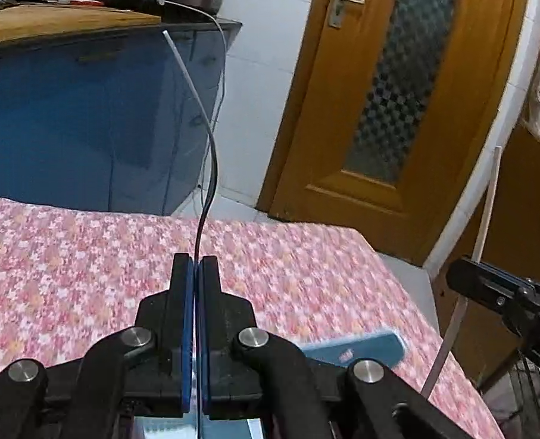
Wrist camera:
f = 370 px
[request] How far back from the lens is pixel (150, 274)?
A. 175 mm
B. 384 mm
[reply] B
[request] Seen from the camera, which is farther off, pixel (477, 121) or pixel (249, 315)?
A. pixel (249, 315)
B. pixel (477, 121)
[reply] B
[request] What's the depth of pixel (339, 49) in this frame?
A. 1259 mm
B. 829 mm
[reply] A
[request] Give the depth of pixel (8, 184) relative to the camera.
A. 484 mm
B. 934 mm
[reply] A
[request] What's the as-the-crow-flies distance from pixel (477, 121) to pixel (8, 184)?
A. 9351 mm
B. 5168 mm
C. 1579 mm
D. 2857 mm
[reply] C
[request] Depth check: which is nearer the camera, pixel (11, 217) or pixel (469, 155)?
A. pixel (11, 217)
B. pixel (469, 155)
[reply] A
